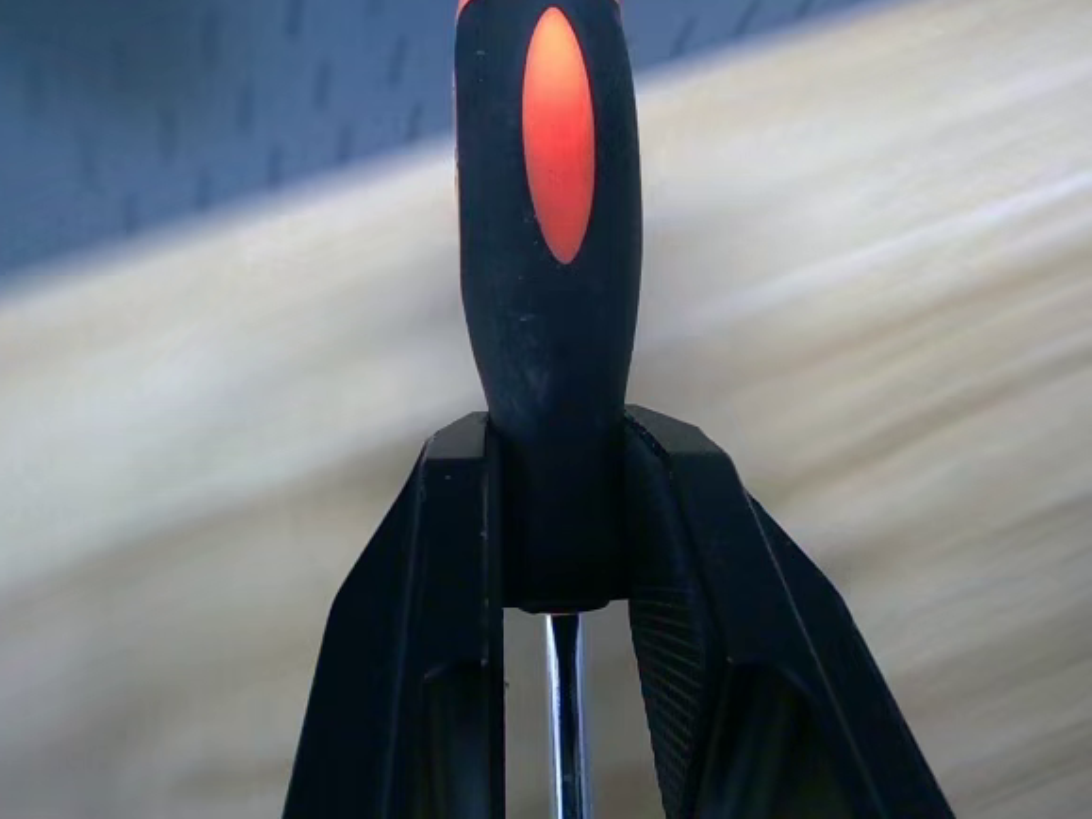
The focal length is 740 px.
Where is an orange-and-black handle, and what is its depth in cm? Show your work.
Position in the image: (546, 93)
Edges: (463, 275), (640, 269)
Apparent size = sqrt((640 - 463)^2 + (275 - 269)^2) = 177 px
Physical size: about 2.2 cm
Distance = focal length * physical size / apparent size = 740 * 2.2 / 177 = 9.2 cm
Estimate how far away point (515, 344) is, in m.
0.087
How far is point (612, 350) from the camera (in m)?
0.088
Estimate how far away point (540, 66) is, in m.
0.086
